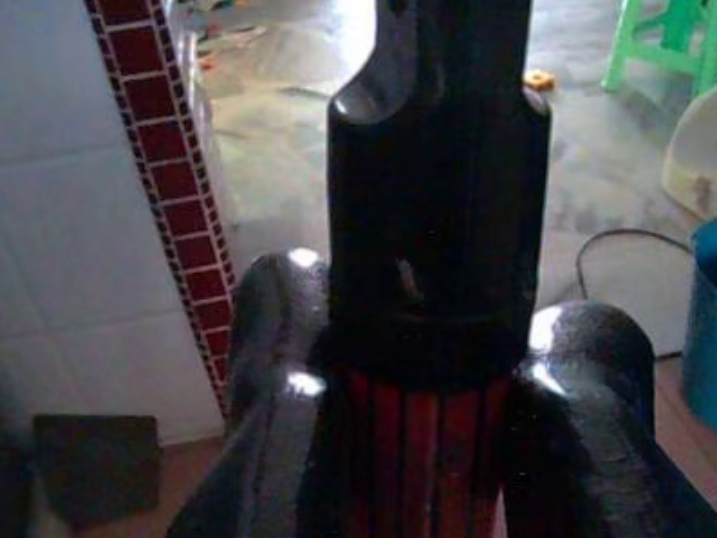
the point at x=118, y=105 depth (from camera) ... 767 mm
measured distance the point at x=510, y=58 to the point at x=613, y=239 ... 1368 mm
3D dist the point at x=118, y=105 to the point at x=356, y=477 ... 745 mm
3D distance between the point at x=701, y=166 and the point at x=18, y=123 ... 1149 mm
the point at x=18, y=123 camera distance ... 766 mm
the point at x=613, y=239 depth estimate ... 1354 mm
depth order the point at x=356, y=477 vs the point at x=701, y=166 - farther ... the point at x=701, y=166
